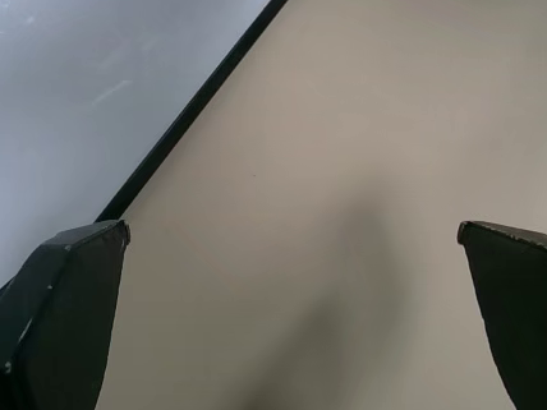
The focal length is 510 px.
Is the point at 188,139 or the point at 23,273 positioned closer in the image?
the point at 23,273

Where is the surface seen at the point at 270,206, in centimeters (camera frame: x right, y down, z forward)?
(-0.1, 0.0, 14.4)

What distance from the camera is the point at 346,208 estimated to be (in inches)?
5.93

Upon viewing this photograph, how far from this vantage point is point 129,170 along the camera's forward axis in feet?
0.441

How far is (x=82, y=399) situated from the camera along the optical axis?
2.96 inches

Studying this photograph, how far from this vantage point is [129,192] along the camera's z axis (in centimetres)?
13.5

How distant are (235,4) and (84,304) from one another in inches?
4.50

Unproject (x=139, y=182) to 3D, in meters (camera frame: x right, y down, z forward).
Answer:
(-0.037, -0.006, 0.137)

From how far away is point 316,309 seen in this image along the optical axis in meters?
0.136

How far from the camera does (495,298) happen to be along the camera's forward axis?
0.093 metres

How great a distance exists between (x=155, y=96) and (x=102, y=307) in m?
0.072

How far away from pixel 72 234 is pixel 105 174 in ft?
0.140

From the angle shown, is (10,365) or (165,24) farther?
(165,24)

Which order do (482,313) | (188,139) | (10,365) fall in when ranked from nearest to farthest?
(10,365) < (482,313) < (188,139)

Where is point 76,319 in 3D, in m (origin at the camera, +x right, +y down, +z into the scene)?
(-0.029, 0.017, 0.073)

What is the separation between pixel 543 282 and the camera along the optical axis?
0.078 metres

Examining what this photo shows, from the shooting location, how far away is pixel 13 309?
6.3 centimetres

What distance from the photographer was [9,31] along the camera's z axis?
0.119 m

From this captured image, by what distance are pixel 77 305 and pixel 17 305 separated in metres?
0.011

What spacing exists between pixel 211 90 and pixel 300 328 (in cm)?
7.3

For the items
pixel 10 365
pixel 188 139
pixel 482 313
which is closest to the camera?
pixel 10 365
